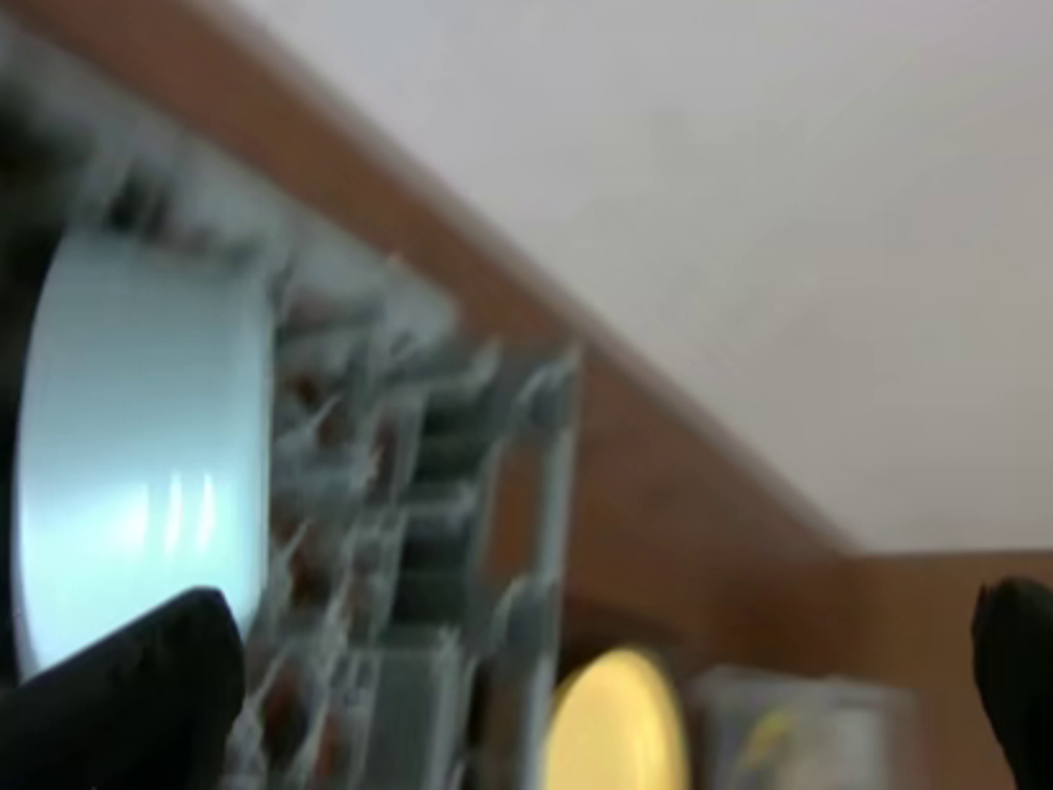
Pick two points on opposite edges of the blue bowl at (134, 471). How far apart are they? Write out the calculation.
Actual span ≈ 5.6 cm
Edge pixels: (15, 451), (268, 459)
Apparent span = √((268 − 15)² + (459 − 451)²) = 253 px
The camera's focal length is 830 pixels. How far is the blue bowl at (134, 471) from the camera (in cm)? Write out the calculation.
Depth = focal length × actual span ÷ apparent span = 830 × 5.6 ÷ 253 = 18.4 cm
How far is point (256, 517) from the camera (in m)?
0.214
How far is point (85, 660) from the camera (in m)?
0.074
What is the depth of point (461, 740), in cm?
34.1
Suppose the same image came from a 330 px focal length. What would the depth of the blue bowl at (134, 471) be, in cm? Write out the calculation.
Depth = focal length × actual span ÷ apparent span = 330 × 5.6 ÷ 253 = 7.3 cm
